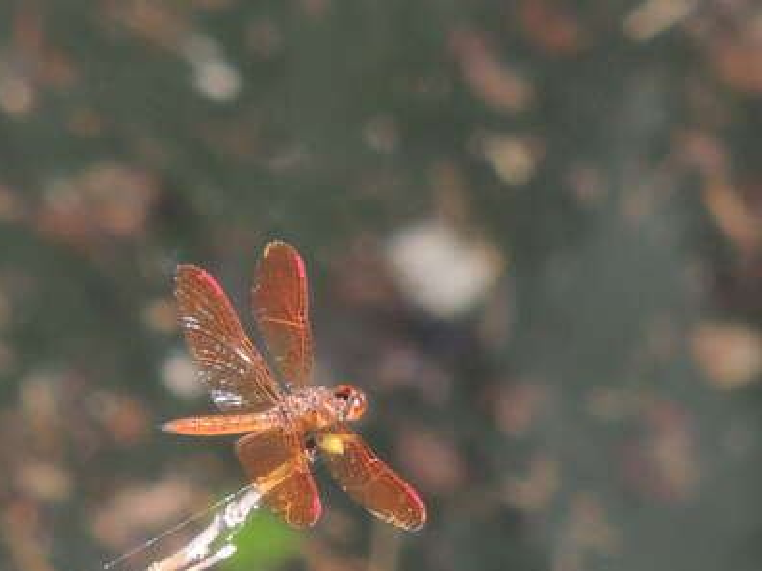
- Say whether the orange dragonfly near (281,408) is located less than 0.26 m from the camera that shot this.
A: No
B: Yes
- B
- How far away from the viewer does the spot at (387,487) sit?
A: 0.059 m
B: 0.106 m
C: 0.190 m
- C
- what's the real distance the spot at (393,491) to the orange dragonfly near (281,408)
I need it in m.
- 0.015 m
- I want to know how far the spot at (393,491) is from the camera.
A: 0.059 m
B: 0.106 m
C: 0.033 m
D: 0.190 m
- D
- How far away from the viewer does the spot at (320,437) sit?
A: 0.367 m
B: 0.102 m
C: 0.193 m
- C
